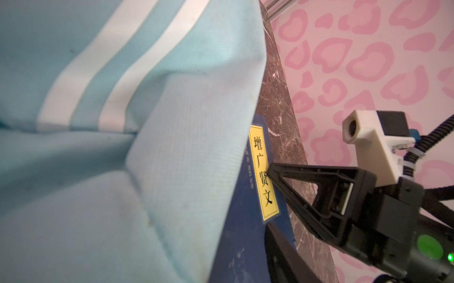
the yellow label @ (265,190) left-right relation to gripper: right
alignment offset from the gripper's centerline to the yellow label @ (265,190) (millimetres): 49 right; 31 down
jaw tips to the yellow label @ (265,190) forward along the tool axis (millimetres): 66
